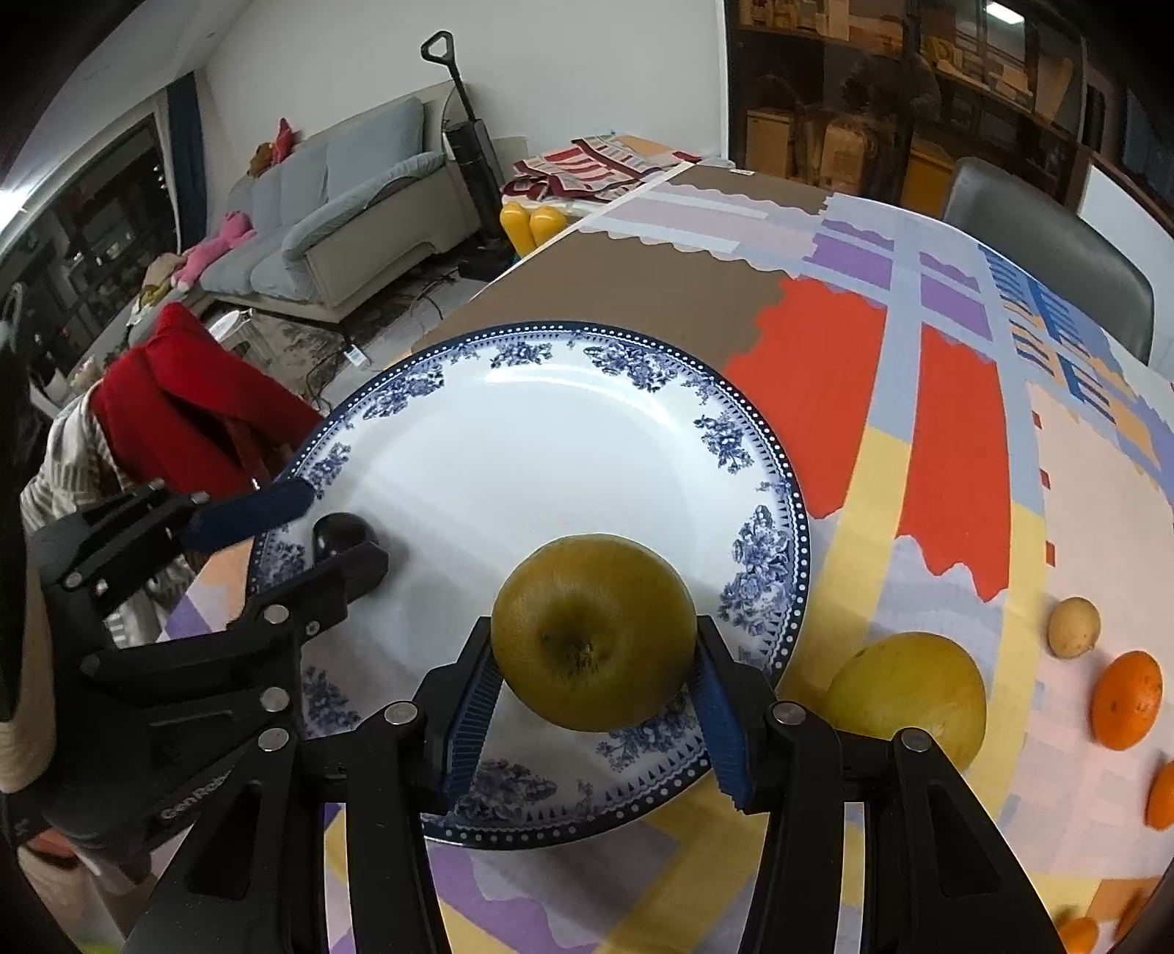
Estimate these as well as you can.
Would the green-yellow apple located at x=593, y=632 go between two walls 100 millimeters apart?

Yes

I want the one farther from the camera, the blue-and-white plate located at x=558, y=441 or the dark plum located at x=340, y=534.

blue-and-white plate

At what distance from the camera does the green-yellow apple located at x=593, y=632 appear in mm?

90

